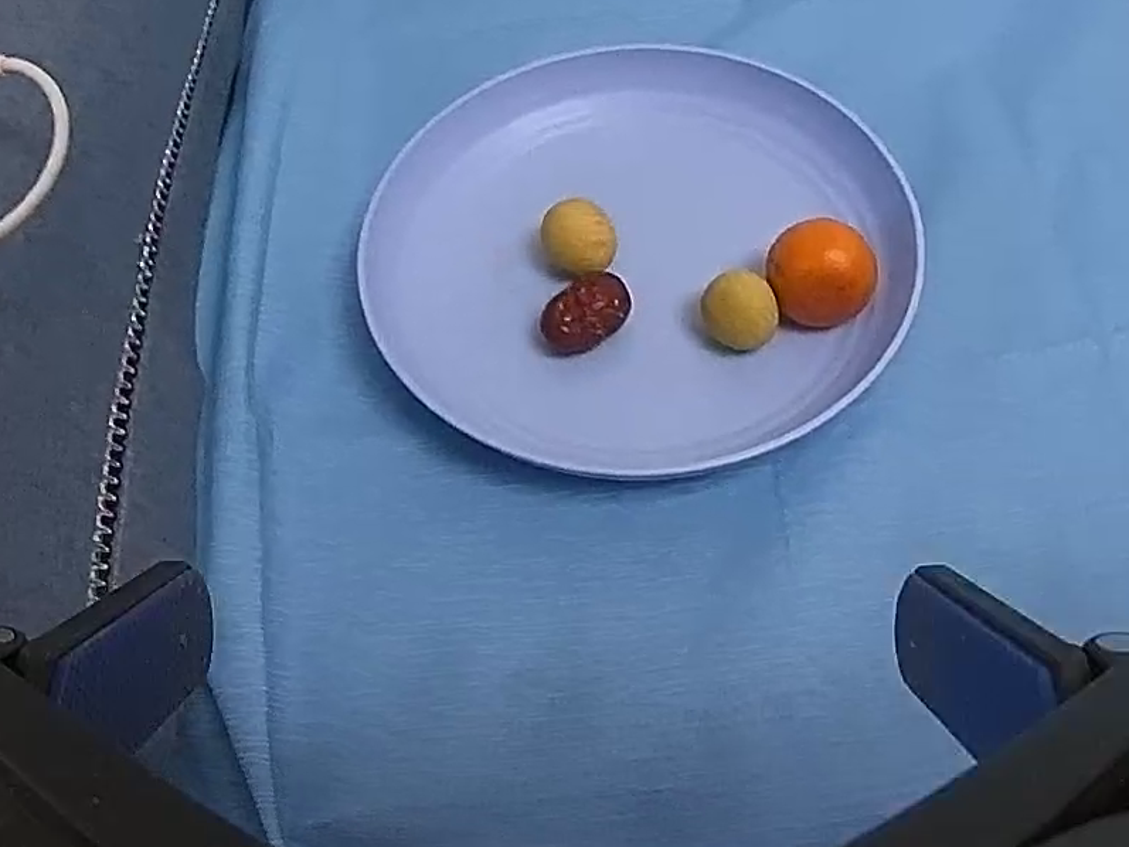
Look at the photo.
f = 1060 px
Not the length, the width: how wide is the lilac plate in centimeters? Just the number.
Answer: 20.0
how far is it the lilac plate seen at (706, 149) to the dark date seen at (588, 309)
Measure in centimeters. Just the number.
Answer: 9.8
